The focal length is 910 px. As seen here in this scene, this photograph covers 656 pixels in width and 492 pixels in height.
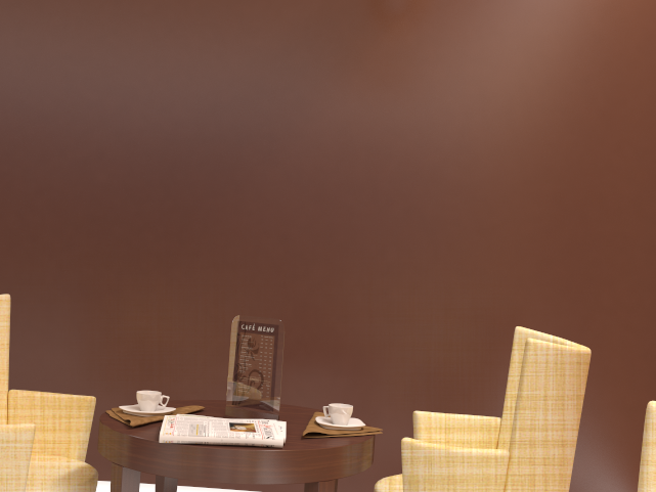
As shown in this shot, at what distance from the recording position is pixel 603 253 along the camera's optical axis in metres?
4.23

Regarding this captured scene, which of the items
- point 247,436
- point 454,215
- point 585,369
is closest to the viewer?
point 247,436

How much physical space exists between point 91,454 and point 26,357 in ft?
1.84

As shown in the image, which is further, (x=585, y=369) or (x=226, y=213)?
(x=226, y=213)

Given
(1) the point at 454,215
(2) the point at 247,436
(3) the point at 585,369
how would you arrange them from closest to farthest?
1. (2) the point at 247,436
2. (3) the point at 585,369
3. (1) the point at 454,215

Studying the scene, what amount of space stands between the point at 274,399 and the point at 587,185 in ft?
6.82

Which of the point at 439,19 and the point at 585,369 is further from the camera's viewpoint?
the point at 439,19

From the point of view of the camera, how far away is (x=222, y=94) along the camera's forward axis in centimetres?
439

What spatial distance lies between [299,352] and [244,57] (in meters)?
1.45

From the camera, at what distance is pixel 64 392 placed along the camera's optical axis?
171 inches

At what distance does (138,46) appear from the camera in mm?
4388

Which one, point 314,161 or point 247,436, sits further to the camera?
point 314,161

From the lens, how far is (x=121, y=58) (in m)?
4.38

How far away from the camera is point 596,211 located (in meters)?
4.24

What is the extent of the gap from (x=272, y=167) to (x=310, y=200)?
0.80 ft

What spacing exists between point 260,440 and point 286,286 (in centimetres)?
189

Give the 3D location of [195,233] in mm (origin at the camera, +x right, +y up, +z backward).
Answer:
(-637, 59, -4371)

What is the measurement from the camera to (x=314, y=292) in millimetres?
4346

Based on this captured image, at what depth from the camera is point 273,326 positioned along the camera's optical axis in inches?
115

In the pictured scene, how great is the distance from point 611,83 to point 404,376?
1681mm

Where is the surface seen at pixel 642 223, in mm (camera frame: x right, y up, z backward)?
(1451, 104, -4209)

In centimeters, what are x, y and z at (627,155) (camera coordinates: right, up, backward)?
(139, 42, -423)

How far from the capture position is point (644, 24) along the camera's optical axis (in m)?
4.24
